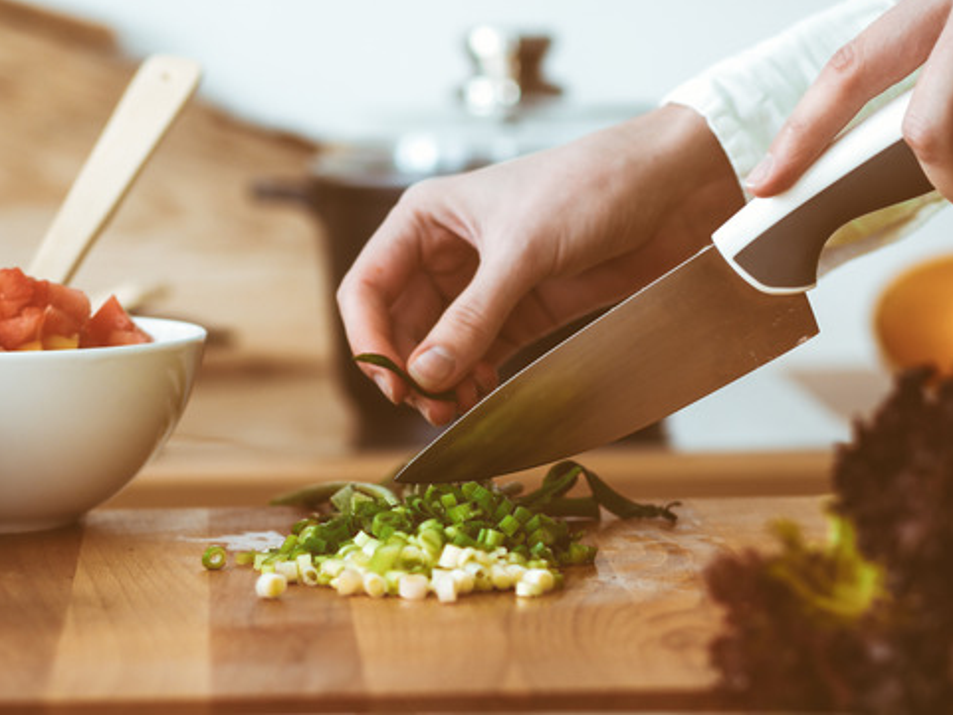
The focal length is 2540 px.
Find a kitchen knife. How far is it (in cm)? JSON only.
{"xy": [682, 321], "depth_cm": 96.2}
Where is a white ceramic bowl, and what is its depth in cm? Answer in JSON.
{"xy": [44, 424], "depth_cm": 95.1}
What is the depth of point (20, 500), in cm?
96.6
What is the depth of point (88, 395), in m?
0.953
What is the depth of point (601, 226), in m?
1.071
